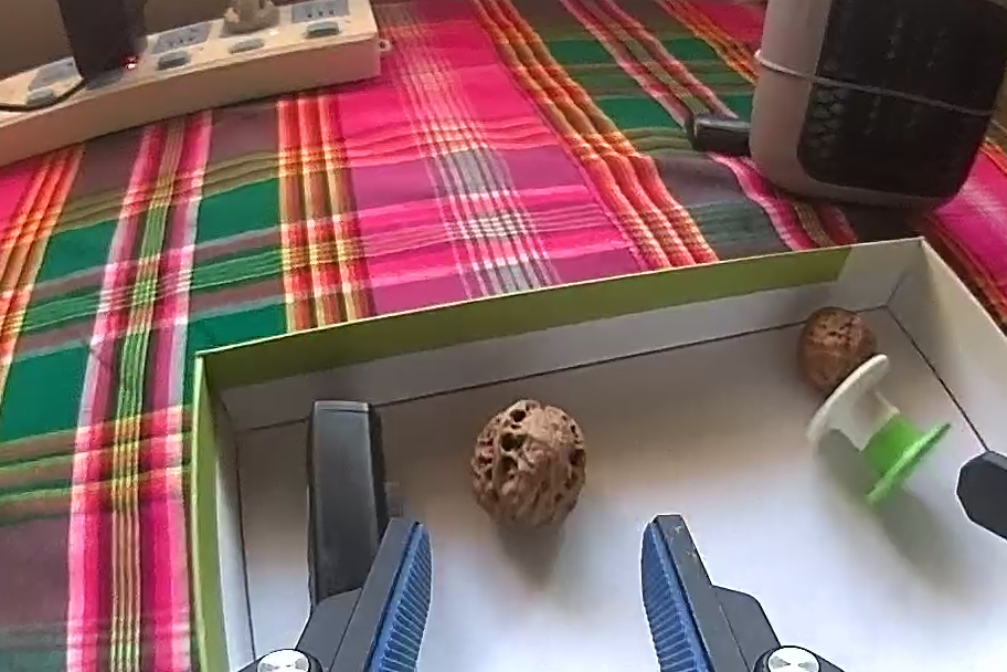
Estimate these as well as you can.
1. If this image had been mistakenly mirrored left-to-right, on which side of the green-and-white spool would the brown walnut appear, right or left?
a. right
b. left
a
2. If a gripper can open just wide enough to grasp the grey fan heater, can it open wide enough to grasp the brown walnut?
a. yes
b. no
a
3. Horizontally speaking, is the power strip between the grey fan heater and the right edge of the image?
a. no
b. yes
a
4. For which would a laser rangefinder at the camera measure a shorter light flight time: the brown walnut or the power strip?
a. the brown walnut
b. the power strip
a
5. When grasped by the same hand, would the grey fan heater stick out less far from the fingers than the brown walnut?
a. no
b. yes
a
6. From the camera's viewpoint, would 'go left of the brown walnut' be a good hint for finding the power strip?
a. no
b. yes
b
